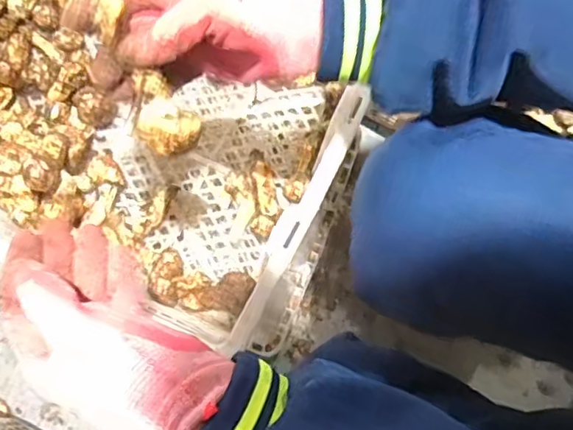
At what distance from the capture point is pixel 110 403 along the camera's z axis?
0.268 m

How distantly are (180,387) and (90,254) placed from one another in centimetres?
11.5

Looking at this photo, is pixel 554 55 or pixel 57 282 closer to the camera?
pixel 57 282

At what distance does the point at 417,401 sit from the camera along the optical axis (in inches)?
11.18

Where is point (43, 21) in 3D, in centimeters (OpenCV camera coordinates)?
(-27.6, -22.0, 65.3)

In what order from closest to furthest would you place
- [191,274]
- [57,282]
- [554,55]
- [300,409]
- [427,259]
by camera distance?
[300,409] → [57,282] → [554,55] → [427,259] → [191,274]

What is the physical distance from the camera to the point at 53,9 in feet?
2.133

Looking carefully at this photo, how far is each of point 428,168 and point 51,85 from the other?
460mm

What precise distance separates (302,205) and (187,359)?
0.212 meters

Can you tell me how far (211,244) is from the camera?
61.7cm

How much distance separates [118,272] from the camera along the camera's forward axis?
0.340 m

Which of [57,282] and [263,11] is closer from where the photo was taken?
[57,282]

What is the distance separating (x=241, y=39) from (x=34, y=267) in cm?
17.1

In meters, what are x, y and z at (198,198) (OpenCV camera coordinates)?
(-0.095, -0.018, 0.624)

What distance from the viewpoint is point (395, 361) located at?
408 mm

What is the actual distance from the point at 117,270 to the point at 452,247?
7.96 inches

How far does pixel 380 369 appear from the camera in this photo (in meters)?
0.396

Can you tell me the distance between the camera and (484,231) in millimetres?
345

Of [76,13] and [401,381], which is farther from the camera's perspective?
[401,381]

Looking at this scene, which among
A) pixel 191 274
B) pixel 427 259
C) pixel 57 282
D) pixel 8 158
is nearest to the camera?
pixel 57 282

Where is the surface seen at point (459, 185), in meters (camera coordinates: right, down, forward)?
(0.105, -0.018, 0.348)

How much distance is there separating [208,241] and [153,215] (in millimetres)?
63

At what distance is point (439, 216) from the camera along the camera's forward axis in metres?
0.350
